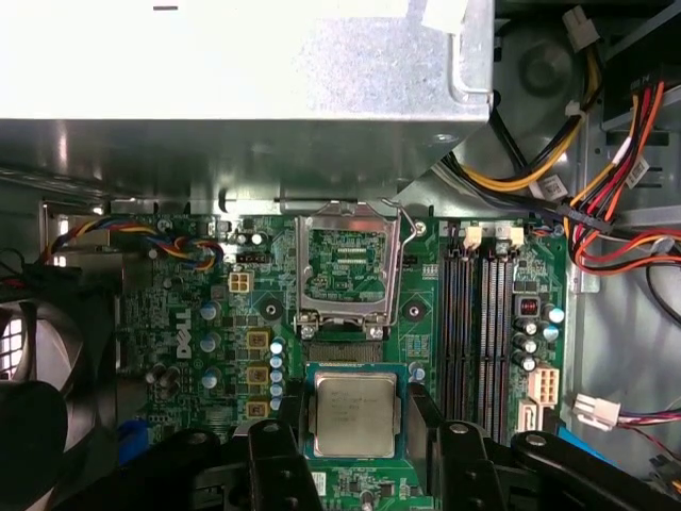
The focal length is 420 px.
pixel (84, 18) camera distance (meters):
0.077
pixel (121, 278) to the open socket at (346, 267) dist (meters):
0.107
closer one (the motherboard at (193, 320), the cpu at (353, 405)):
cpu
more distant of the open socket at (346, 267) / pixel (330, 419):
open socket at (346, 267)
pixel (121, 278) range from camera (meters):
0.190
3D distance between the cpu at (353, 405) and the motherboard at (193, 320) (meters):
0.108
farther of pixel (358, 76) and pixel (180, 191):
pixel (180, 191)
